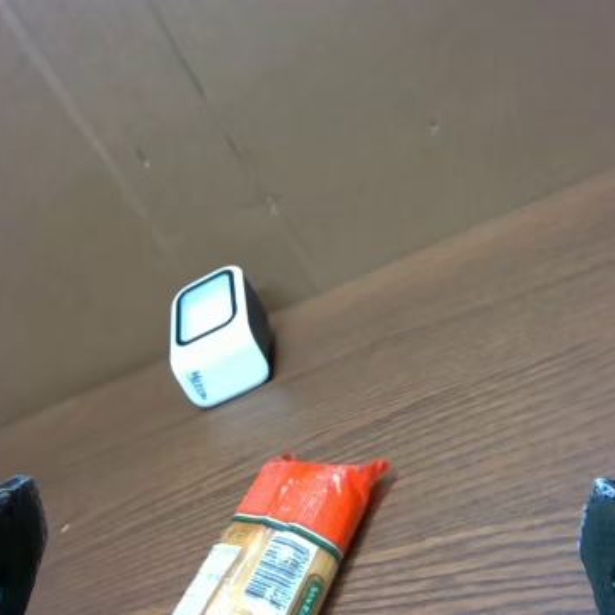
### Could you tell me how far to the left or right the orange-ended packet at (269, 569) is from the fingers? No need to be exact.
2 centimetres left

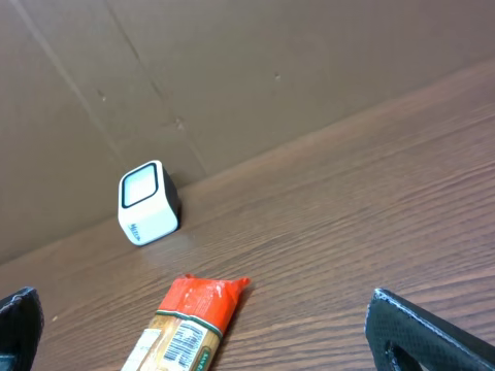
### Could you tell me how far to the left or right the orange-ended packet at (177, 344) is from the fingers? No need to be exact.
2 centimetres left

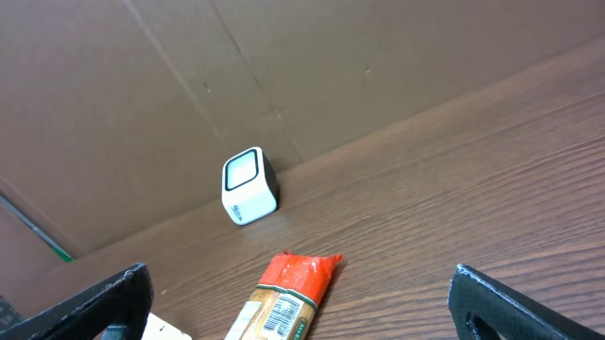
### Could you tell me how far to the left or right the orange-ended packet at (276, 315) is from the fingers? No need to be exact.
2 centimetres left

